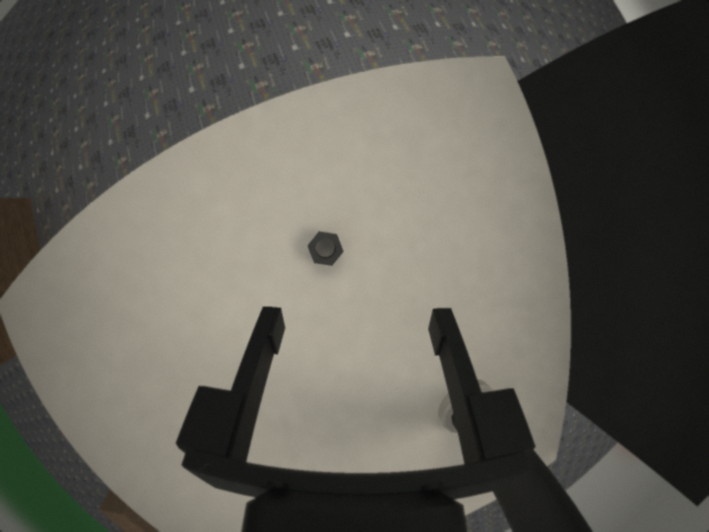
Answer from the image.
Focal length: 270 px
In the depth comparison of the surface at 335,274 and the surface at 627,373, the closer one is the surface at 335,274.
Between the surface at 335,274 and the nut at 331,258, the distance is 0.03 metres.
The depth at the nut at 331,258 is 0.28 metres.
The depth of the surface at 156,124 minus the depth of the surface at 452,223 comes out to 0.65 metres.
Measured from the camera, the surface at 232,241 is 0.28 metres away.
The actual distance between the surface at 232,241 and the surface at 75,360 is close to 0.37 metres.
The Euclidean distance from the surface at 627,373 to the surface at 386,188 measures 0.67 metres.
